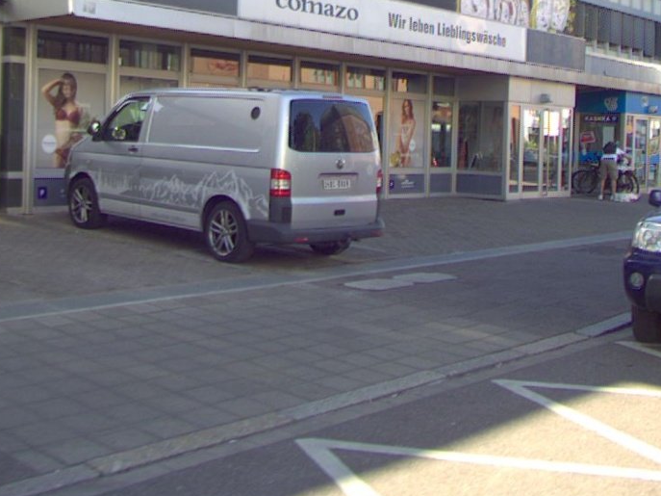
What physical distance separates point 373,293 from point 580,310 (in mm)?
1896

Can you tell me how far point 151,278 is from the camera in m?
9.24

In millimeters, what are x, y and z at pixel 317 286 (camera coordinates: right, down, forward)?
(-145, 362, 9461)

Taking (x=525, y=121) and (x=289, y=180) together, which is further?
(x=525, y=121)

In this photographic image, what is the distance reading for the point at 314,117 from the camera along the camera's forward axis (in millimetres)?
10472

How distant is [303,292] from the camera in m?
9.22

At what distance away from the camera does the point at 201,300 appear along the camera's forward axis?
8443 mm

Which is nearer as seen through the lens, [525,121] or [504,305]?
[504,305]

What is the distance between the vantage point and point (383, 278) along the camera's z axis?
10.1 meters

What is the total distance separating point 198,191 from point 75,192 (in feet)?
8.90

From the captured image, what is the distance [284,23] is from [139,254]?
6.20 metres

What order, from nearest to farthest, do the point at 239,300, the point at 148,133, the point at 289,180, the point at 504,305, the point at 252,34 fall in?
the point at 239,300 → the point at 504,305 → the point at 289,180 → the point at 148,133 → the point at 252,34

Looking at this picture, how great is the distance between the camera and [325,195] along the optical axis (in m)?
10.6

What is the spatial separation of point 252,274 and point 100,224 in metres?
3.75

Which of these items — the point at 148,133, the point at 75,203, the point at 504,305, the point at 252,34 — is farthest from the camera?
the point at 252,34

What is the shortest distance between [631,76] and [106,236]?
59.5ft

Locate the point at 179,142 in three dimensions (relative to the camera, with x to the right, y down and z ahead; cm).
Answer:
(-181, -121, 1126)

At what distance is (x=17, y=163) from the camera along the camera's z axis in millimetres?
13655

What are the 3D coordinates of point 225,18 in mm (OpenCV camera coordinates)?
(-1622, -3395, 14431)

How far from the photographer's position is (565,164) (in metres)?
25.3

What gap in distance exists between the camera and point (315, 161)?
10.4 metres

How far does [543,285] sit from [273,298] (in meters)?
3.07

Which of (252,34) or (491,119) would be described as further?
(491,119)
